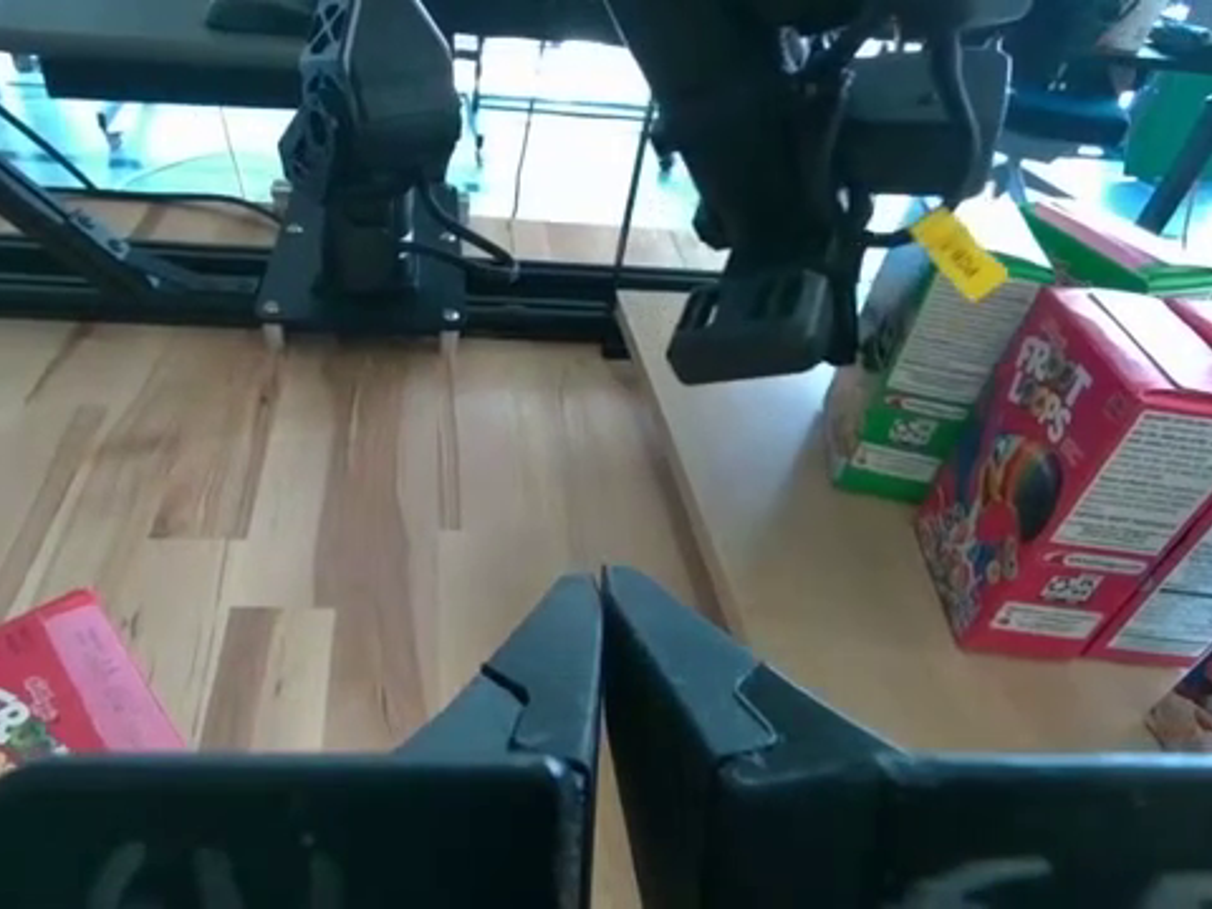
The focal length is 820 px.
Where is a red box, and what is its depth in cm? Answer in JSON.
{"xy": [1124, 420], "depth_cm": 24.3}
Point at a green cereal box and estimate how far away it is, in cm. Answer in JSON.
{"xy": [1107, 253], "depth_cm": 31.6}
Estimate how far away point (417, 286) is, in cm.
51.9
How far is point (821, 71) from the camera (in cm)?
28.0
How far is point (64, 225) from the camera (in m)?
0.461
